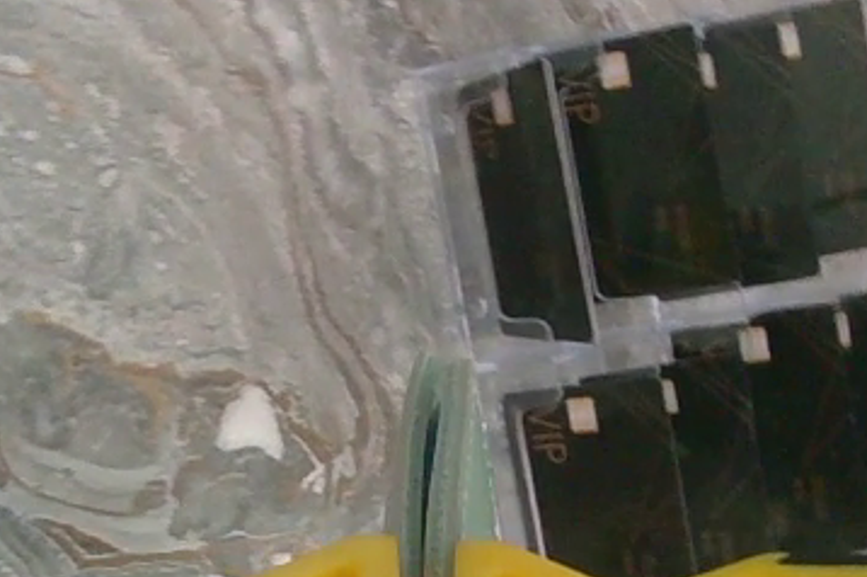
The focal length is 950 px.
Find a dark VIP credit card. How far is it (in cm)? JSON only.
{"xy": [596, 452], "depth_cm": 31.1}
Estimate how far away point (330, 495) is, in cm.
26.1
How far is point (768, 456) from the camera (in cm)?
31.7
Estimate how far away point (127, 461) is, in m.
0.215
